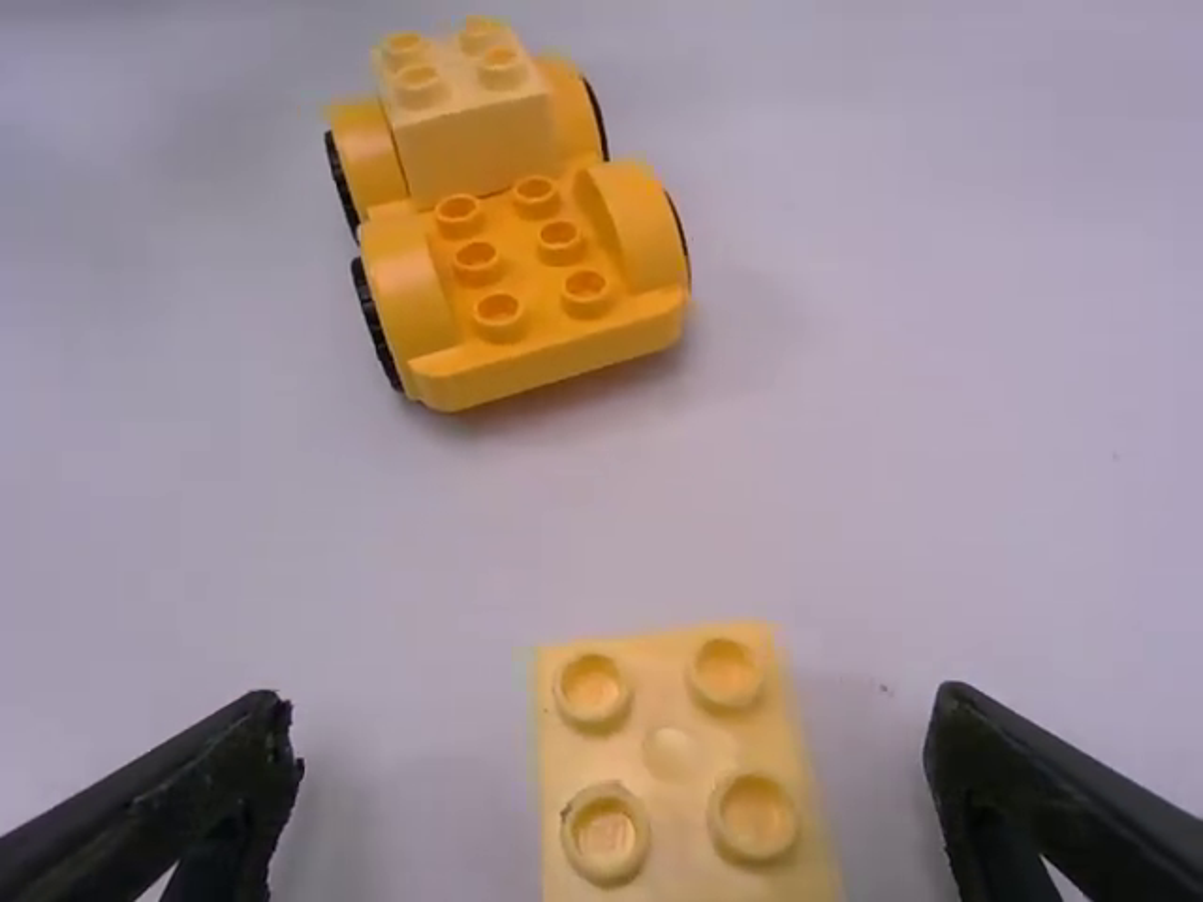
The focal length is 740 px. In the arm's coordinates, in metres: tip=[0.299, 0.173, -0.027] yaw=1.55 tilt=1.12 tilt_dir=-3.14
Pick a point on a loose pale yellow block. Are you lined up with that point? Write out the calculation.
Loose pale yellow block: pixel (671, 754)
Where the gripper would land if lowered vertically: (609, 729)
Gap right in the picture ≈ 0.007 m
Gap up in the picture ≈ -0.005 m
Picture right, in the arm's axes = (cos(yaw), sin(yaw)) = (cos(1.55), sin(1.55)) = (0.021, 1.000)
Picture up, in the arm's axes = (-sin(yaw), cos(yaw)) = (-1.000, 0.021)
Move = gap right × picture right + gap up × picture up = 0.007 × (0.021, 1.000) + (-0.005) × (-1.000, 0.021) = (0.005, 0.007) m
Target = tip + move = (0.299, 0.173) + (0.005, 0.007) = (0.304, 0.180) m
Distance to move = √(0.005² + 0.007²) = 0.009 m
Lined up (within 0.02 m)? 0.009 < 0.02, so yes
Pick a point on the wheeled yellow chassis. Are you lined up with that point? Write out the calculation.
Wheeled yellow chassis: pixel (529, 260)
Where the gripper would land if lowered vertically: (609, 729)
Gap right in the picture ≈ -0.015 m
Gap up in the picture ≈ 0.087 m
Picture right, in the arm's axes = (cos(yaw), sin(yaw)) = (cos(1.55), sin(1.55)) = (0.021, 1.000)
Picture up, in the arm's axes = (-sin(yaw), cos(yaw)) = (-1.000, 0.021)
Move = gap right × picture right + gap up × picture up = -0.015 × (0.021, 1.000) + 0.087 × (-1.000, 0.021) = (-0.087, -0.013) m
Target = tip + move = (0.299, 0.173) + (-0.087, -0.013) = (0.212, 0.160) m
Distance to move = √((-0.087)² + (-0.013)²) = 0.088 m
Lined up (within 0.02 m)? 0.088 ≥ 0.02, so no
